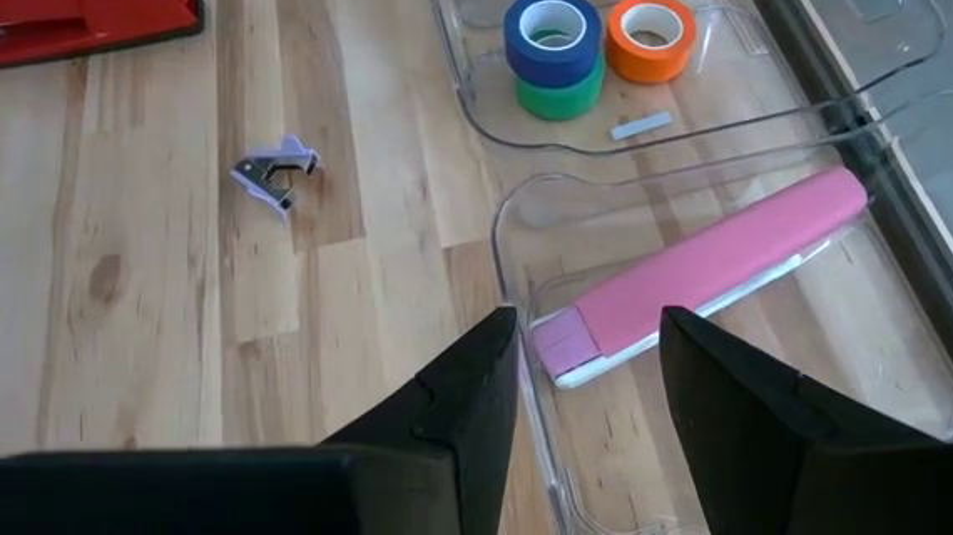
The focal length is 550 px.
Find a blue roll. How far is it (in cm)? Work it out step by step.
Position in the image: (552, 25)
Endpoints: (505, 38), (601, 38)
Apparent size = 601 - 505 = 96 px
True size ≈ 6.0 cm
Depth = focal length · true size / apparent size = 550 · 6.0 / 96 = 34.4 cm
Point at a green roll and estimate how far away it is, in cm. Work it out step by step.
Position in the image: (552, 102)
Endpoints: (521, 104), (602, 83)
Apparent size = √((602 - 521)² + (104 - 83)²) = 84 px
True size ≈ 5.6 cm
Depth = focal length · true size / apparent size = 550 · 5.6 / 84 = 36.7 cm
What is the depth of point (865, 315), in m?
0.321
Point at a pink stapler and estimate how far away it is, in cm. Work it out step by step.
Position in the image: (759, 243)
Endpoints: (543, 361), (861, 187)
Apparent size = √((861 - 543)² + (361 - 187)²) = 362 px
True size ≈ 17.5 cm
Depth = focal length · true size / apparent size = 550 · 17.5 / 362 = 26.6 cm
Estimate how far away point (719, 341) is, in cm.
8.8
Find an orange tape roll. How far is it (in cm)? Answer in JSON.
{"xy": [652, 14], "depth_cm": 38.7}
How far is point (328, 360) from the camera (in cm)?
30.5
